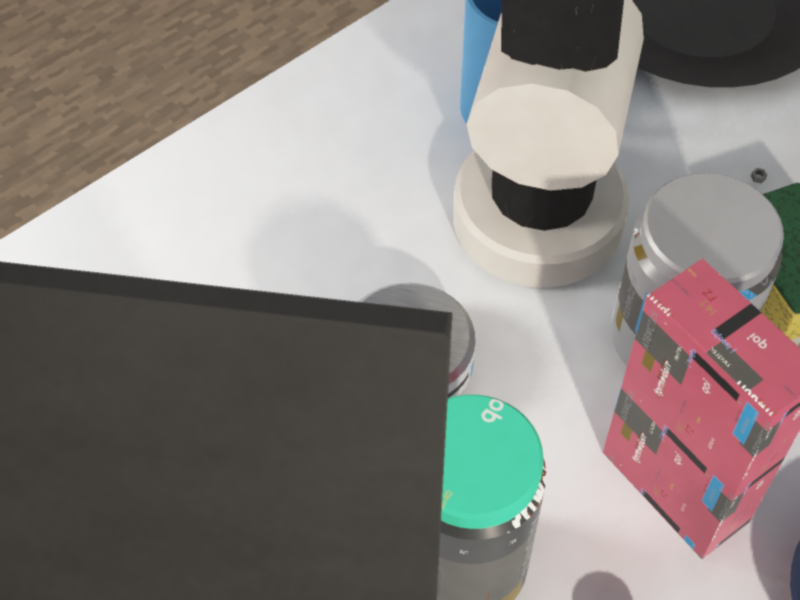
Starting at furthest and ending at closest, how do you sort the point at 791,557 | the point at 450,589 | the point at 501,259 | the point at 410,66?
the point at 410,66 → the point at 501,259 → the point at 791,557 → the point at 450,589

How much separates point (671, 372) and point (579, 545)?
0.146 metres

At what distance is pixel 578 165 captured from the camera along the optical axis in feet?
2.471

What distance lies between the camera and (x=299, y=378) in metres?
0.330

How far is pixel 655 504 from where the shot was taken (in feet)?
2.488

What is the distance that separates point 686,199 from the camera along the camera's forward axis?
0.739 m

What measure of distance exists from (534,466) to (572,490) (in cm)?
15.8

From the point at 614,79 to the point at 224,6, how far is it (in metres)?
1.435

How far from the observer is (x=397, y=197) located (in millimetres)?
899

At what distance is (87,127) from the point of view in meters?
1.914

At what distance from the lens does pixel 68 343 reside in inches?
13.05

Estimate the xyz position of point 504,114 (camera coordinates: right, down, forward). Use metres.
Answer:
(0.061, -0.108, 0.734)

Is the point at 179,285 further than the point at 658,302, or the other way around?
the point at 658,302

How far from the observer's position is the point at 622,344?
2.640ft

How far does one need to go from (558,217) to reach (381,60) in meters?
0.229

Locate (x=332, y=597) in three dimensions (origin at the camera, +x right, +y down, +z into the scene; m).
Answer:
(-0.025, 0.109, 0.462)
